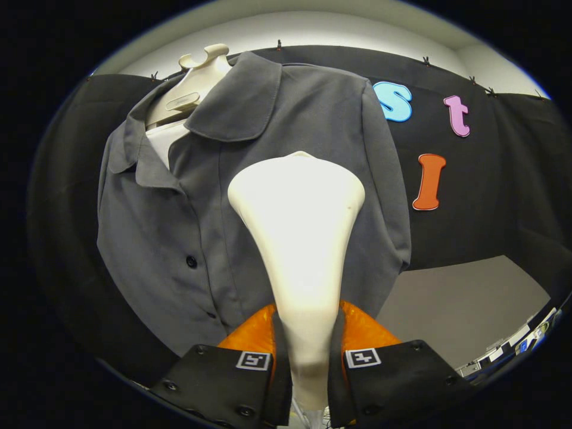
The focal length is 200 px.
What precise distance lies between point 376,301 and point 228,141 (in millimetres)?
245

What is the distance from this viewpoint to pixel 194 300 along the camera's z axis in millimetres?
221

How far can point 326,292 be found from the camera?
0.339 ft

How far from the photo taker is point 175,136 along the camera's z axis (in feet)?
0.603

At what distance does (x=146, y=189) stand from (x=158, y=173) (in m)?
0.042

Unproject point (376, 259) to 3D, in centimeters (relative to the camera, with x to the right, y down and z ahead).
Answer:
(8.9, 5.1, 17.5)

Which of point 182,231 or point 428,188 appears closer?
point 182,231

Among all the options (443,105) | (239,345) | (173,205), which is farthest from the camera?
(443,105)

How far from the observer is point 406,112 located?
2.190 feet

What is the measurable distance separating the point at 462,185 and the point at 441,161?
219 mm

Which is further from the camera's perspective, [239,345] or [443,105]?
[443,105]

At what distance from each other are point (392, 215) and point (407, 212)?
18mm

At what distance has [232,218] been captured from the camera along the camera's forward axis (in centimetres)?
19.3

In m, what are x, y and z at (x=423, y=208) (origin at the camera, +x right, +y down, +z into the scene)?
(0.700, -0.042, 0.819)

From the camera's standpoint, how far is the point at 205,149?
7.00 inches

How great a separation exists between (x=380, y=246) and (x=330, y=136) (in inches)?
5.20

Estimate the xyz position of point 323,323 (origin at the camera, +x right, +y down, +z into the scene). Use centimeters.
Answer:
(2.0, 7.2, 9.5)

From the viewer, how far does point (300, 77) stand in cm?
16.0

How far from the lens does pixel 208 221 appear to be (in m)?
0.197

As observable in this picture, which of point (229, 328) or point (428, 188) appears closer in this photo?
point (229, 328)

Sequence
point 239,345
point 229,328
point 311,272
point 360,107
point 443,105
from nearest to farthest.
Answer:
point 239,345 → point 311,272 → point 360,107 → point 229,328 → point 443,105

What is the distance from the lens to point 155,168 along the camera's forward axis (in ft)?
0.577

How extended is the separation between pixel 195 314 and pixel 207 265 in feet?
0.371
